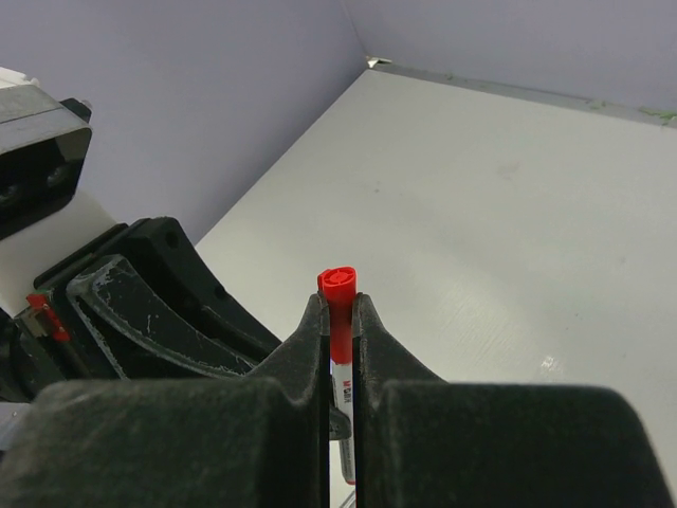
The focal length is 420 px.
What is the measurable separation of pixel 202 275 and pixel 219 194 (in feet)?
1.910

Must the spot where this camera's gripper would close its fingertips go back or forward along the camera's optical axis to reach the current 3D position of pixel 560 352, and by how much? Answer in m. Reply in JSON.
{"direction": "forward", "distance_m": 0.224}

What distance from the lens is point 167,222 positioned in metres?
0.180

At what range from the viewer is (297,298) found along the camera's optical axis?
54.1 centimetres

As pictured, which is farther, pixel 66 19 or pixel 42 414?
pixel 66 19

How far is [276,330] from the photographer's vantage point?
0.529 meters

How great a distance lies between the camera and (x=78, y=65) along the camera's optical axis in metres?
0.528

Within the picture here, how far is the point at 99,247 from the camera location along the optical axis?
173 mm

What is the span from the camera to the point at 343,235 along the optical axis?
0.567 m

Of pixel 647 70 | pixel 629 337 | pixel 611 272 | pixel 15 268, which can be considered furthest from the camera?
pixel 647 70

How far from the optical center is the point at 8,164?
121 mm

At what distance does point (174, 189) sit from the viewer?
0.680 metres

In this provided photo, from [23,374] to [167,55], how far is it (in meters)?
0.548

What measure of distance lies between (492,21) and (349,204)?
0.302 metres

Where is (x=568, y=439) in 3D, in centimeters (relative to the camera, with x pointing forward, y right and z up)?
(3.2, 1.7, -1.4)

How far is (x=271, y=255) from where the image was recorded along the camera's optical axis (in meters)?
0.607

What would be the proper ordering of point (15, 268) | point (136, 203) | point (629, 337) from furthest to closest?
1. point (136, 203)
2. point (629, 337)
3. point (15, 268)

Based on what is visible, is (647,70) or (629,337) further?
(647,70)

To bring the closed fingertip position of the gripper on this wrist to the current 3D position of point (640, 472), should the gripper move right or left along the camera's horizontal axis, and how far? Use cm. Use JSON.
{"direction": "right", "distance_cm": 2.3}

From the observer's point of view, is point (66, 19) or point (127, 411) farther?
point (66, 19)

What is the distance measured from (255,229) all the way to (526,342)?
1.409ft

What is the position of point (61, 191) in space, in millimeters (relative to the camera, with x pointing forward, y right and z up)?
(152, -105, 25)

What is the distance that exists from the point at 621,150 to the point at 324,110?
509mm

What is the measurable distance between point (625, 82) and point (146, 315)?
21.61 inches

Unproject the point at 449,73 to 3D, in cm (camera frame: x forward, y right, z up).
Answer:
(66.7, 16.7, 30.1)

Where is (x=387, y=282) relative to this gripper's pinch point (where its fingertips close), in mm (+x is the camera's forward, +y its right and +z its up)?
(346, 51, -11)

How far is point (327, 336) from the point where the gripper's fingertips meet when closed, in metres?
0.045
